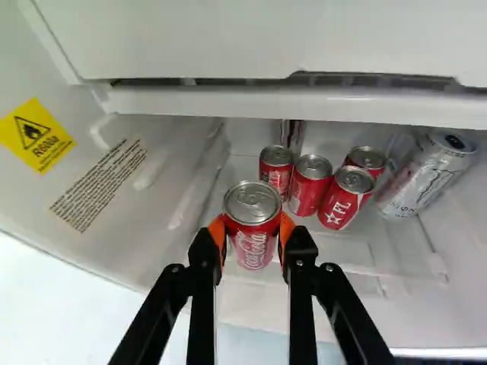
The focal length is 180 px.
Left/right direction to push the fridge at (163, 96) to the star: right.
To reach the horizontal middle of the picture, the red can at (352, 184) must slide left.
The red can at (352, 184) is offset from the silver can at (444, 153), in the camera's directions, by 9 cm to the left, 4 cm down and 4 cm forward.
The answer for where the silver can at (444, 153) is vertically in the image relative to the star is up.
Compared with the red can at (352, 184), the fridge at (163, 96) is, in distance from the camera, closer.
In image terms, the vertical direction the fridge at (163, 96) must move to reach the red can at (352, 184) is down.
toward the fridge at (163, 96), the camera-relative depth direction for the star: closer
